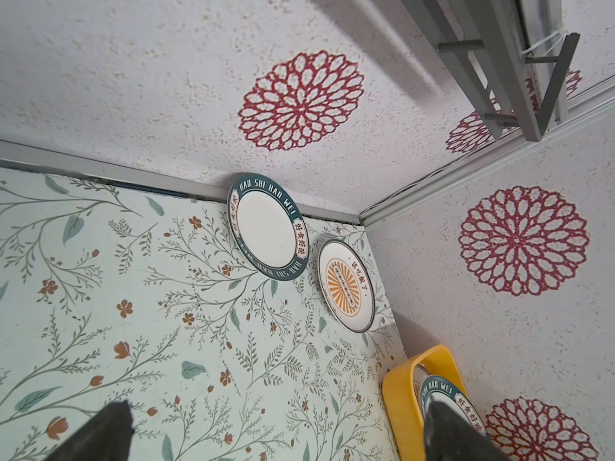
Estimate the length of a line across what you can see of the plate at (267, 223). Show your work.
Physical span ≈ 18.1 cm
Edges: (239, 177), (296, 276)
Span in pixels = sqrt((296 - 239)^2 + (276 - 177)^2) = 114 px
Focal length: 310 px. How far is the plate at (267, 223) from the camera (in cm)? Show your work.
Depth = focal length * physical span / span in pixels = 310 * 18.1 / 114 = 49.2 cm
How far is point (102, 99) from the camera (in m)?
0.324
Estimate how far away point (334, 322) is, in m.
0.573
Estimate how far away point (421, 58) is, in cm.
38.8
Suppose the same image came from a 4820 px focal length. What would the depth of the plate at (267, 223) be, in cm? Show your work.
Depth = focal length * physical span / span in pixels = 4820 * 18.1 / 114 = 765.3 cm
